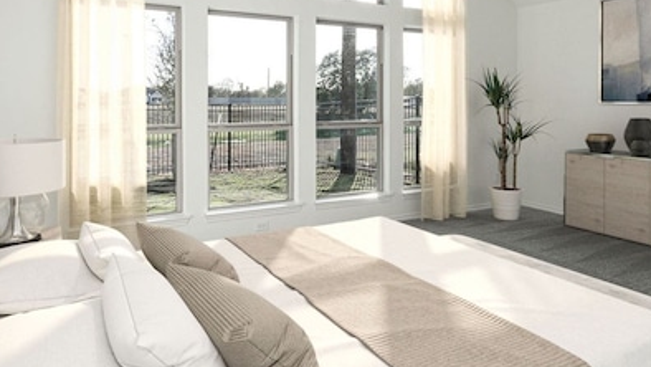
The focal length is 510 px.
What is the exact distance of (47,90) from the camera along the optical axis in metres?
3.49

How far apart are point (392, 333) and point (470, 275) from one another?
2.24 ft

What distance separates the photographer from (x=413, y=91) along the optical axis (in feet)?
17.6

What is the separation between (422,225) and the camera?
519 cm

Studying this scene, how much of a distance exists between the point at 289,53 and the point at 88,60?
71.4 inches

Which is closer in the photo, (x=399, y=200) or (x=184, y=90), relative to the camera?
(x=184, y=90)

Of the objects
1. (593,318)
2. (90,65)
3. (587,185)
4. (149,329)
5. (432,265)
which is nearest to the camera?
(149,329)

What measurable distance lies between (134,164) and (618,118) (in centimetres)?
468

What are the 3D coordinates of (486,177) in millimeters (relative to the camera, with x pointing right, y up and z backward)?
(1858, 82, -5969)

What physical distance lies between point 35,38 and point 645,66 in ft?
17.5

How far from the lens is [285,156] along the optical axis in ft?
15.7

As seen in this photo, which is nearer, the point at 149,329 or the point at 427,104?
the point at 149,329

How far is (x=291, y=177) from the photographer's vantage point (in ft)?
15.7

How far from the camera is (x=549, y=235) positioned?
491 centimetres

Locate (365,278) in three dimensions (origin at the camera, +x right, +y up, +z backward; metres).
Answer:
(0.16, -0.38, -2.09)

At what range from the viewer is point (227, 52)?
435 centimetres

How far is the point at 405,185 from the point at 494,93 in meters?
1.38

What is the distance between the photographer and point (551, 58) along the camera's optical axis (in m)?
5.75

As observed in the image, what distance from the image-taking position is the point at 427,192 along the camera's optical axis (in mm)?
5340

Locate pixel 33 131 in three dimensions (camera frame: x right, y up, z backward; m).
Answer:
(-2.08, 0.37, -3.48)

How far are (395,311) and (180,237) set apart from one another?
2.74 ft

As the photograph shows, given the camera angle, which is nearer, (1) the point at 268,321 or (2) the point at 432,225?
(1) the point at 268,321

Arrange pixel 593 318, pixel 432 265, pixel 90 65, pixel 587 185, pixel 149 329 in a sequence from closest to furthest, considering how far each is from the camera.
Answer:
pixel 149 329 → pixel 593 318 → pixel 432 265 → pixel 90 65 → pixel 587 185
